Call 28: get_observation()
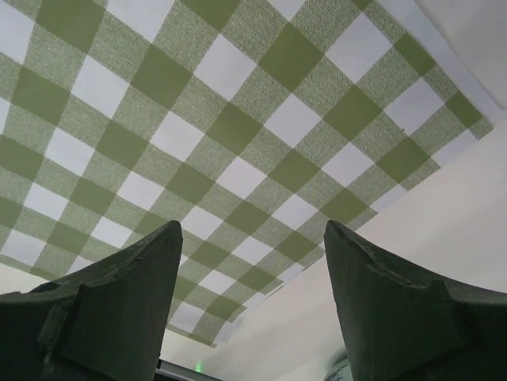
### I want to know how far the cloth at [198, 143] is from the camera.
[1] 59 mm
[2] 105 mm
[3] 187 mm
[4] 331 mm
3

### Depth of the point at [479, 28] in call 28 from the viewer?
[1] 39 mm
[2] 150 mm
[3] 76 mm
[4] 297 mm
2

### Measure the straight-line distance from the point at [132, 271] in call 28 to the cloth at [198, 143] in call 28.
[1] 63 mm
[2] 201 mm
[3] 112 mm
3

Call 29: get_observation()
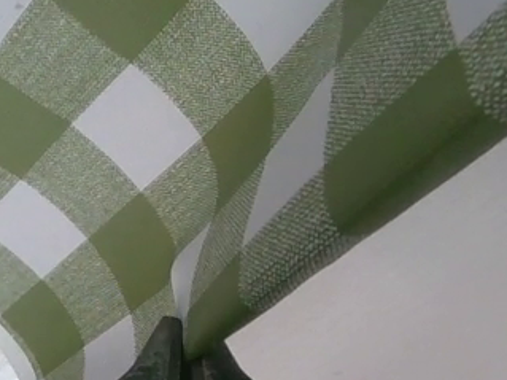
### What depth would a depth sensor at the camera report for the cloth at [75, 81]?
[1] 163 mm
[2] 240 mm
1

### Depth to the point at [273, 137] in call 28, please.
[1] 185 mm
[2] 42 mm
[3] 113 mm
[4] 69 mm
1

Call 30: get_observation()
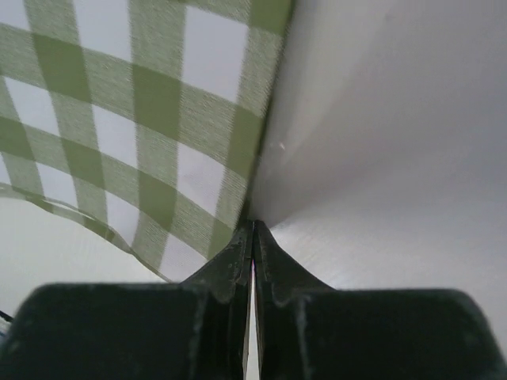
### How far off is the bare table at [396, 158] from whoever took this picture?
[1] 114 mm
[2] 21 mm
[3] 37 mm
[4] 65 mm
1

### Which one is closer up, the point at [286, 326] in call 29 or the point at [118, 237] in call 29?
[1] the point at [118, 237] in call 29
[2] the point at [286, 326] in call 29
1

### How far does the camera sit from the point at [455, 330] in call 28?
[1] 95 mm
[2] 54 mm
2

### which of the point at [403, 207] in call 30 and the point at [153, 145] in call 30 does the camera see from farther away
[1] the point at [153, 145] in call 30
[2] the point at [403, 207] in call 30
1

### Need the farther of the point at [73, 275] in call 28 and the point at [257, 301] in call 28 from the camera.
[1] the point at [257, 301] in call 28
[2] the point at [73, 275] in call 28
1

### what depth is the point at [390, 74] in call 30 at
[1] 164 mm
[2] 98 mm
2

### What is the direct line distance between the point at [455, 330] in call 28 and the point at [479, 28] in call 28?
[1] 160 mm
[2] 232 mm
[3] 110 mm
1

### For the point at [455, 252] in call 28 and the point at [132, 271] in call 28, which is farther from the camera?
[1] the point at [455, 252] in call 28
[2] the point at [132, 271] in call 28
1

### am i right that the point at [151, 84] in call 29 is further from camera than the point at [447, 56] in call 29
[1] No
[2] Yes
2

